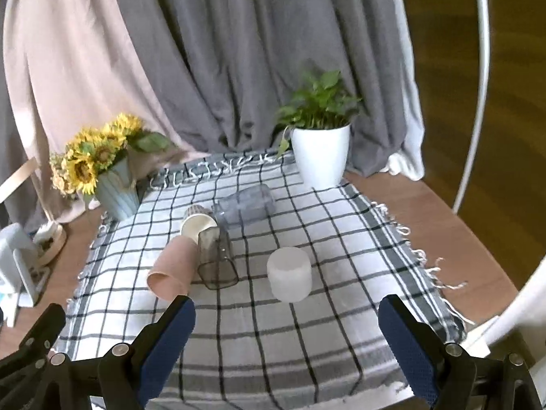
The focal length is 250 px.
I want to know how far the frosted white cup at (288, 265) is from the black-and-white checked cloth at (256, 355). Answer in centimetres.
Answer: 13.3
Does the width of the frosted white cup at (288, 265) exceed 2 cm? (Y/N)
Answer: Y.
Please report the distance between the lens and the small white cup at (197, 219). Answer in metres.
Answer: 0.445
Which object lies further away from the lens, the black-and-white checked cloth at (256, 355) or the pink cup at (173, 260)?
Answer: pink cup
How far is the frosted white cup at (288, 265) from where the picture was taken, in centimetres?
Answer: 34.4
